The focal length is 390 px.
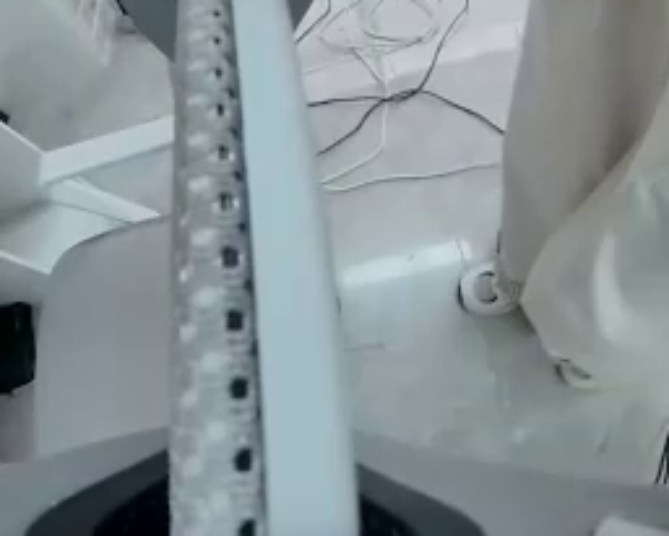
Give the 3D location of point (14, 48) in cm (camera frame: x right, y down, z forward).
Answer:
(-116.4, -82.1, 101.5)

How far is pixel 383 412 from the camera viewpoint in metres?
0.82

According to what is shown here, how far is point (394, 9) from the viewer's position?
1125mm

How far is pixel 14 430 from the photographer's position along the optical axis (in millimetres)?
909

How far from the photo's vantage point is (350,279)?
35.94 inches

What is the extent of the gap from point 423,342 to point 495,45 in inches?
33.72

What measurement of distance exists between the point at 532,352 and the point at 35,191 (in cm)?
136.9

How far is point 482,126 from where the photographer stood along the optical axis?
97.2cm

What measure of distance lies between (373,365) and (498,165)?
556mm

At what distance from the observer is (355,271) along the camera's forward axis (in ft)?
3.01

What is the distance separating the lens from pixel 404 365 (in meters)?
0.85

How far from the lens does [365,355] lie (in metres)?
0.86

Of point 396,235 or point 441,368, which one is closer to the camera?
point 441,368

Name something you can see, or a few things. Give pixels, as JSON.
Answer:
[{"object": "perforated white rail", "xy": [240, 219]}]

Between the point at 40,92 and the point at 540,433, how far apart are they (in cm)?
201.2

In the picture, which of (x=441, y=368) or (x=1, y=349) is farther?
(x=1, y=349)

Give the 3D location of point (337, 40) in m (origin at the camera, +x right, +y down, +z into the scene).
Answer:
(0.032, -0.706, 1.122)
